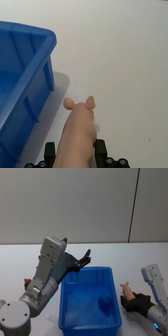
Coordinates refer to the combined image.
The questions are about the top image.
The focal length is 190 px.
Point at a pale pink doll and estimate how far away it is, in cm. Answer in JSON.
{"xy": [77, 138], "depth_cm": 15.6}
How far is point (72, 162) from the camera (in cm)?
14.3
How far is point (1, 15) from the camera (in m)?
0.358
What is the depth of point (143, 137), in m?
0.201
